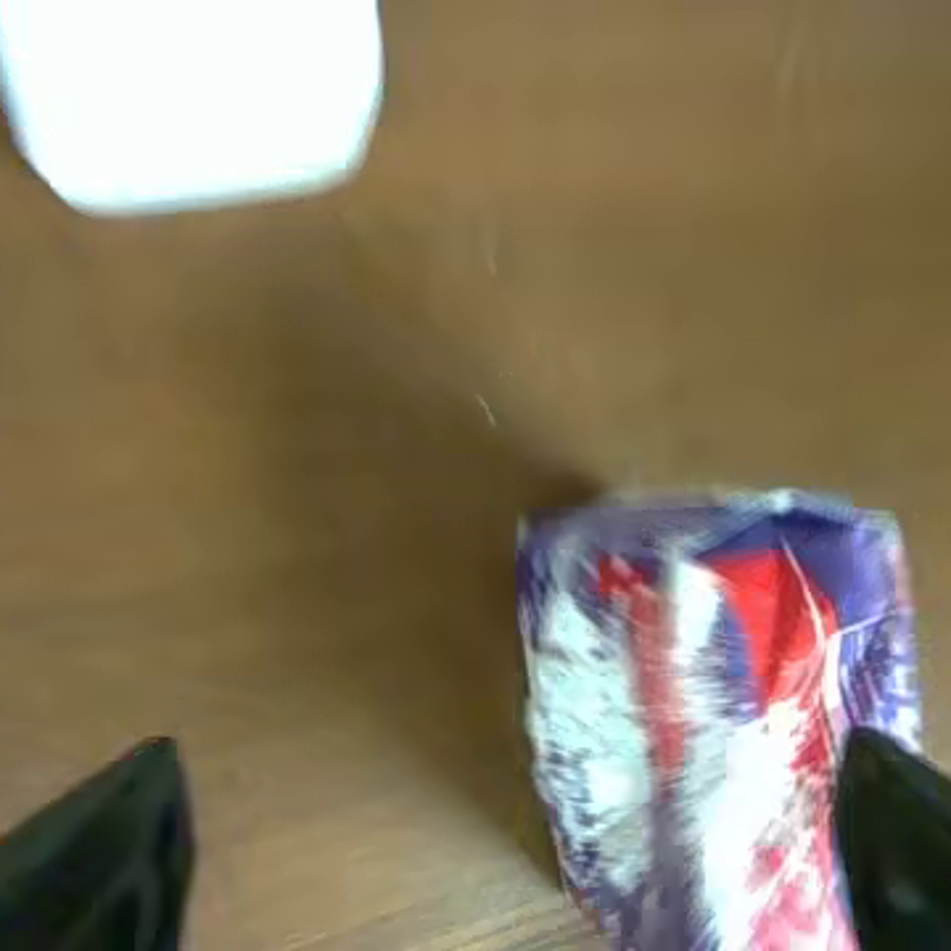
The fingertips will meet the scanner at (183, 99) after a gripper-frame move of 3 in left, 2 in up and 6 in forward.
